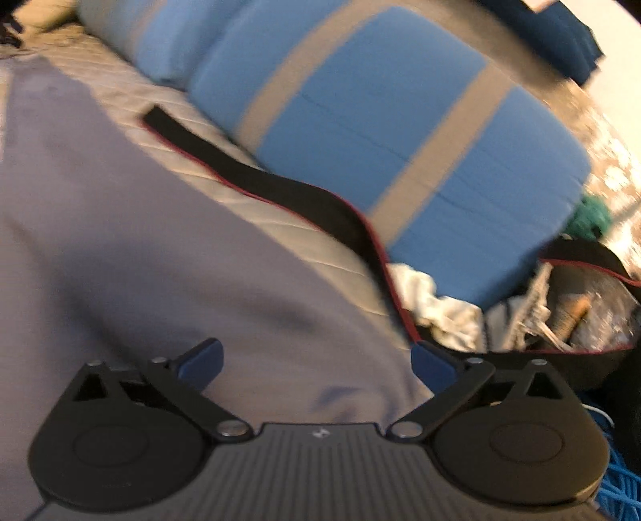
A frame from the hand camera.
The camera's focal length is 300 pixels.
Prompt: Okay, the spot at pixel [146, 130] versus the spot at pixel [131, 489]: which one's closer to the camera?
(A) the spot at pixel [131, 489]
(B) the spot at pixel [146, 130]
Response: A

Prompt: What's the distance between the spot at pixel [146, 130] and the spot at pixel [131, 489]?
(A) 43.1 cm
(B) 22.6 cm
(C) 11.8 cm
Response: A

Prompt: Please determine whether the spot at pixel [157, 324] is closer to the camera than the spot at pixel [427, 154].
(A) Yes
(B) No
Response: A

